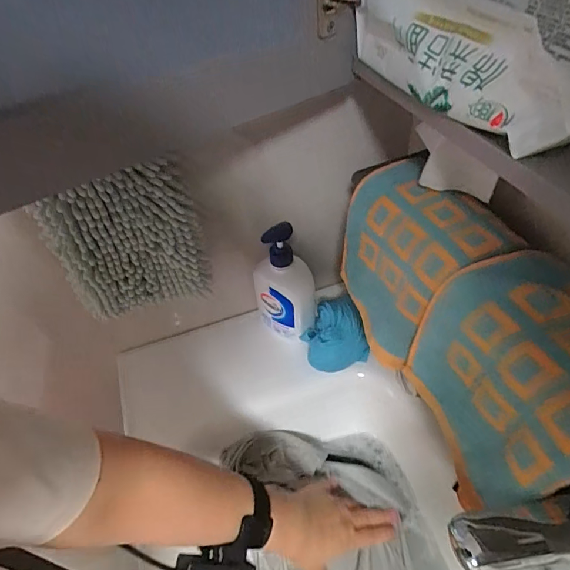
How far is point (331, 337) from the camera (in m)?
0.574
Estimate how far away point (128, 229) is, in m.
0.465
